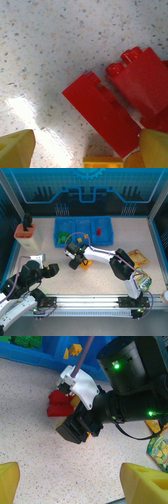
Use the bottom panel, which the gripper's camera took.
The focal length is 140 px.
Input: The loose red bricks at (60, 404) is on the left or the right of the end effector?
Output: left
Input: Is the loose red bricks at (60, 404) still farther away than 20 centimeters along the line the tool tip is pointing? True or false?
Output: true
